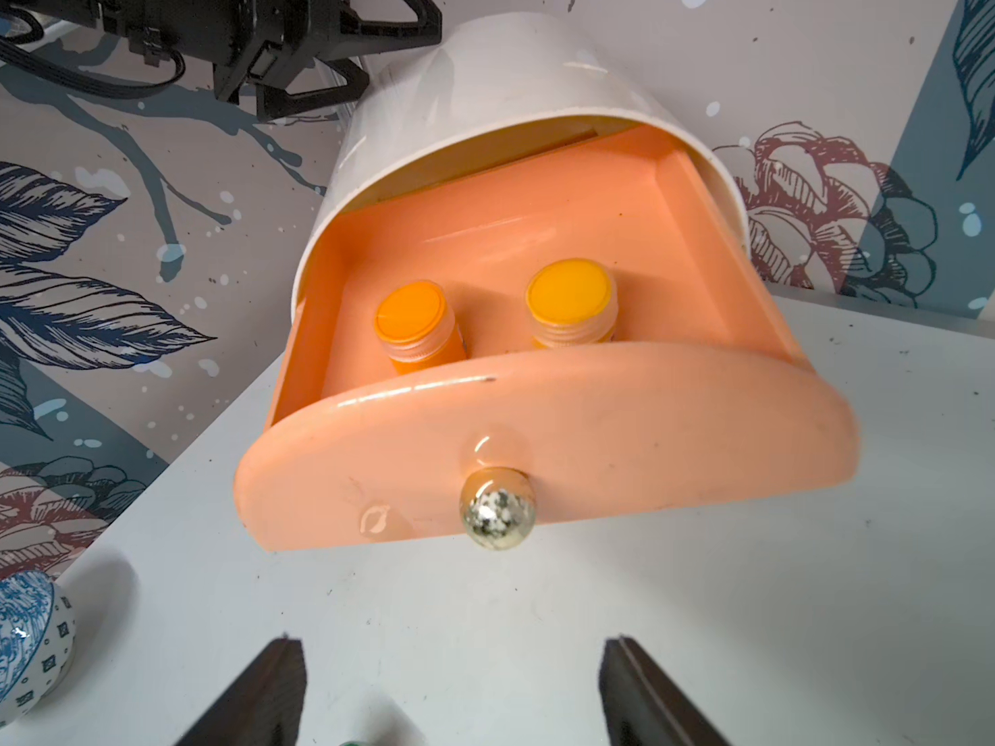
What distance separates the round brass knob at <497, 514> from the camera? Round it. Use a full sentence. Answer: Along the camera's viewing axis, the round brass knob at <497, 514> is 13 cm out.
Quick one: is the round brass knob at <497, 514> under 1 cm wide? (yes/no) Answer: no
